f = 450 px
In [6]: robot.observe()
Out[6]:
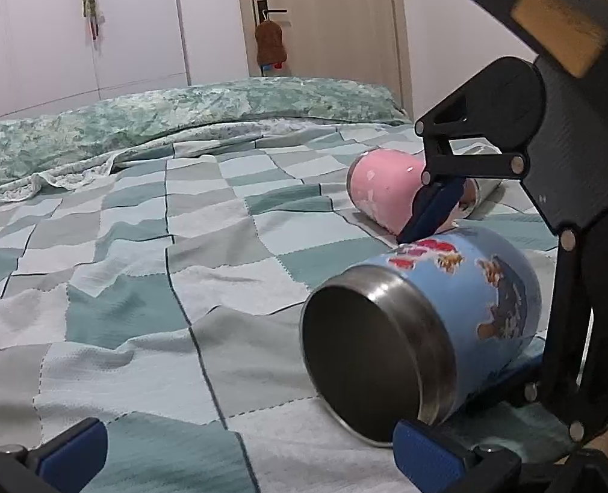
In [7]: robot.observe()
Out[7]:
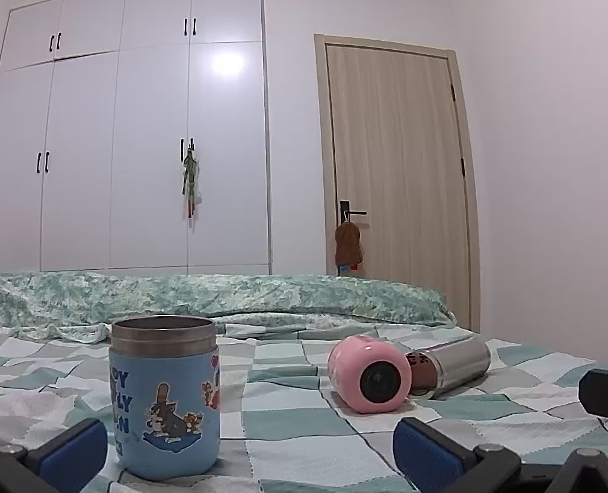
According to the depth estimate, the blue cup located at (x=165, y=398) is 27 cm from the camera.
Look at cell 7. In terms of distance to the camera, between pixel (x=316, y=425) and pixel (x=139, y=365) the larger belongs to pixel (x=316, y=425).
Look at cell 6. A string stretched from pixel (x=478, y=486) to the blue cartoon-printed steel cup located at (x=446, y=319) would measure 9 cm.
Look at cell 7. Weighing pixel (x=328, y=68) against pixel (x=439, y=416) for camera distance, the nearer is pixel (x=439, y=416).
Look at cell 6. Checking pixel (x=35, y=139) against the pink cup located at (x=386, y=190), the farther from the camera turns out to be pixel (x=35, y=139).
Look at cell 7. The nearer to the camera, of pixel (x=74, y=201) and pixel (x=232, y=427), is pixel (x=232, y=427).
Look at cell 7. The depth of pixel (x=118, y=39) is 233 cm.
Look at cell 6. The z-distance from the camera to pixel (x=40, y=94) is 177 cm.
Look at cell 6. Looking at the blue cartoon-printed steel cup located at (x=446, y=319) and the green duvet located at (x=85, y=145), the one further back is the green duvet.
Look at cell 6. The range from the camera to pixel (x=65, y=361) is 23 cm.
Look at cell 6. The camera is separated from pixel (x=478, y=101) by 18 cm.
